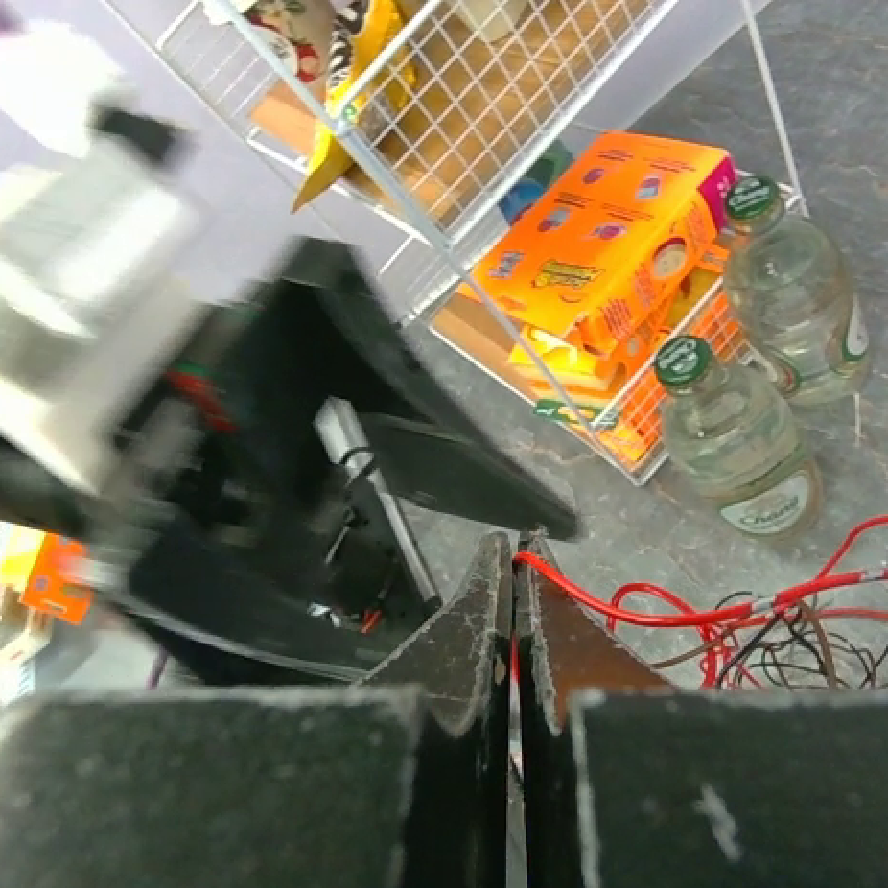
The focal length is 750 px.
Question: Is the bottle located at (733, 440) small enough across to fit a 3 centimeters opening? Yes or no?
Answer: No.

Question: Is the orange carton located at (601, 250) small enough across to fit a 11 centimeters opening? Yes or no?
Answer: No.

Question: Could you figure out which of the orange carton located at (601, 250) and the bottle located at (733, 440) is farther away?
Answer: The orange carton.

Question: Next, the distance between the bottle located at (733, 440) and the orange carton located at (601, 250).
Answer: Approx. 14.0 centimeters.

